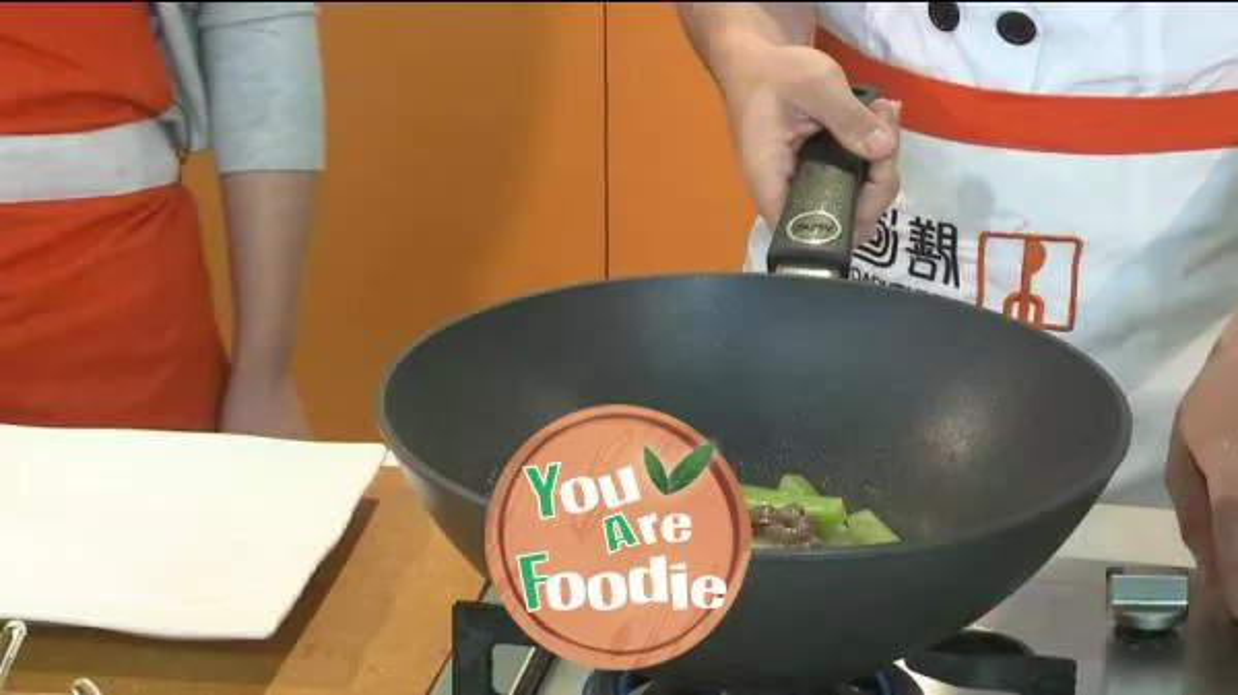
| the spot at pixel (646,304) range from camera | 125 cm |
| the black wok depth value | 126 cm |
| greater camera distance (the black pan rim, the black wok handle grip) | the black wok handle grip |
